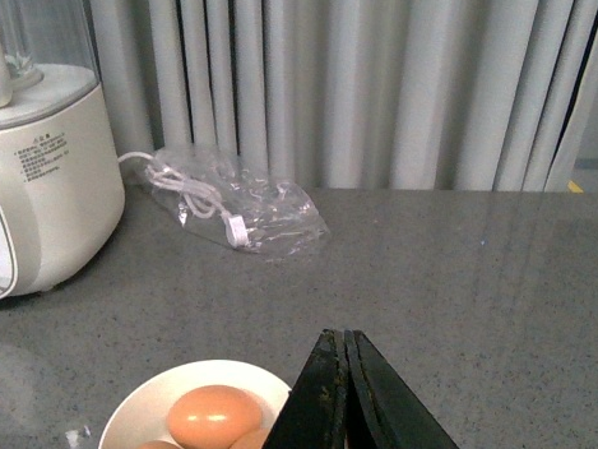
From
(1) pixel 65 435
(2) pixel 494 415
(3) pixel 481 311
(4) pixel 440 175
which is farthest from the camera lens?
(4) pixel 440 175

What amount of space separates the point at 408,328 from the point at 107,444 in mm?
256

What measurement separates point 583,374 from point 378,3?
1.436ft

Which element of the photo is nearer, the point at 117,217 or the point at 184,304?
the point at 184,304

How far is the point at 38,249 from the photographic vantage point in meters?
0.414

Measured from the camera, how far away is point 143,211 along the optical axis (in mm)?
604

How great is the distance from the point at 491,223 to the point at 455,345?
0.733 feet

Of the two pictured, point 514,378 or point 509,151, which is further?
point 509,151

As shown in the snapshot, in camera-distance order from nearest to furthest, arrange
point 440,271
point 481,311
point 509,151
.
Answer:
point 481,311 → point 440,271 → point 509,151

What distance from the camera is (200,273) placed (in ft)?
1.637

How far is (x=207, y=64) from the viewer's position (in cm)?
60.1

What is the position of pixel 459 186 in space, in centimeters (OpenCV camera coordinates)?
(22.1, -5.2, 70.3)

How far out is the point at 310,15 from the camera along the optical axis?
595 mm

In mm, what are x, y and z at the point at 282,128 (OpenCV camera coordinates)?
(-21, -121, 638)

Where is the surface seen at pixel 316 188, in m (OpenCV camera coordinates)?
(0.023, -0.048, 0.668)

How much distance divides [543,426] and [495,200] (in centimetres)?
35.0

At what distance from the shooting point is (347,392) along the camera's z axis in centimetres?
8.4

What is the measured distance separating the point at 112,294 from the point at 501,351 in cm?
34.4

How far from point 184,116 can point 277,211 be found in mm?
192

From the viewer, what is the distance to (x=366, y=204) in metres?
0.630

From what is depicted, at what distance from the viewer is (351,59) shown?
60.2 cm

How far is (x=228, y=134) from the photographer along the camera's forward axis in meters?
0.644

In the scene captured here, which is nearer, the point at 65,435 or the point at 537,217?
the point at 65,435
